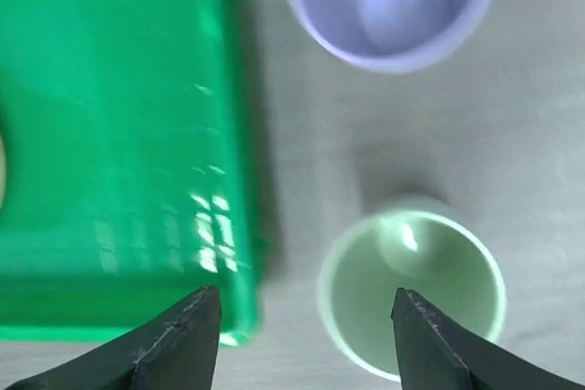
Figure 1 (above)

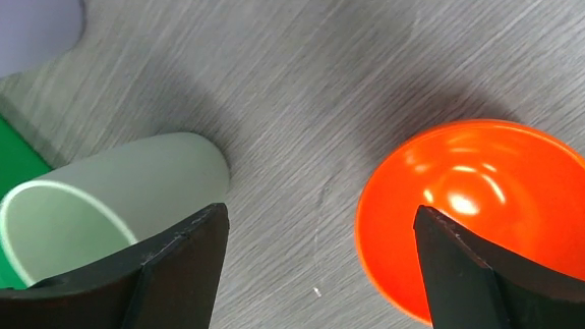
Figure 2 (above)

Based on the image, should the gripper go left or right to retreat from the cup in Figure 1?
left

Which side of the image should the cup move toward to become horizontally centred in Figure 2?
right

